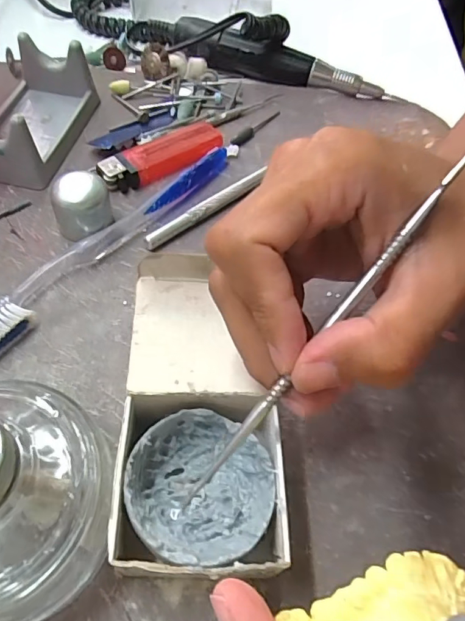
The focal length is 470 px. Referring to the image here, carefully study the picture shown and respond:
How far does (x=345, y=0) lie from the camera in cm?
73.6

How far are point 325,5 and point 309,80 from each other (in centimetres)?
49.5

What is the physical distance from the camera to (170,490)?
17.5 cm

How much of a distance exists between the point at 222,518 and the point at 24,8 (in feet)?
1.446

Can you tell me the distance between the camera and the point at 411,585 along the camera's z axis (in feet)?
0.467

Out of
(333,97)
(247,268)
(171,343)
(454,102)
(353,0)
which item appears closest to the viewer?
(247,268)

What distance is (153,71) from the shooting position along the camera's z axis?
1.092 feet

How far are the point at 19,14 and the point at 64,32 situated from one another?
0.052 meters

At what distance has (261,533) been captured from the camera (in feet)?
0.498

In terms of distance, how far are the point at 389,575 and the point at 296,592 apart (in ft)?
0.127

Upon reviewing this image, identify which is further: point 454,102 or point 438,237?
point 454,102

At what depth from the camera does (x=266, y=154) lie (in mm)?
305

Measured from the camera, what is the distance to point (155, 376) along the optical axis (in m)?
0.170

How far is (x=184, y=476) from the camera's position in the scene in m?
0.175

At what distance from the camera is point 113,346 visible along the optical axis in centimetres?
21.7

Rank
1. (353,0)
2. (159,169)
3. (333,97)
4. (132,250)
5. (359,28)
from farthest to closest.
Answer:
(359,28) → (353,0) → (333,97) → (159,169) → (132,250)

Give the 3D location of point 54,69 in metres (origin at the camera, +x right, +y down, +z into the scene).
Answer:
(-0.118, -0.159, 0.299)

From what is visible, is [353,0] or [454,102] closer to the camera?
[353,0]

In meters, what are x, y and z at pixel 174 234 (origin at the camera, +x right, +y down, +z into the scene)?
(-0.032, -0.041, 0.252)

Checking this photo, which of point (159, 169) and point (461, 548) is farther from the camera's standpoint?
point (159, 169)

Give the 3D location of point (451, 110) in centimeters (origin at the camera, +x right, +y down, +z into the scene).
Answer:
(49.1, -45.8, 112.7)

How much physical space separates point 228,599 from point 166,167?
0.226 metres

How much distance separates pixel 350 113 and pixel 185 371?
247 mm
